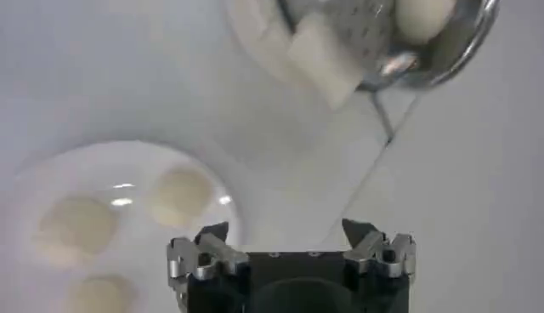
### Say how far the spot at pixel (512, 130) is from the spot at pixel (448, 49).
A) 23.7 centimetres
B) 33.5 centimetres
C) 67.1 centimetres
D) 47.4 centimetres
A

### How far away does the spot at pixel (510, 109) sit from the point where this was shot?
A) 69.4 centimetres
B) 47.1 centimetres
B

### Range to the spot at pixel (79, 59)?
A) 31.6 centimetres
B) 53.1 centimetres
A

### How much is the distance from the spot at pixel (79, 59) to the spot at pixel (253, 65)?
A) 22.2 centimetres
B) 34.6 centimetres
A

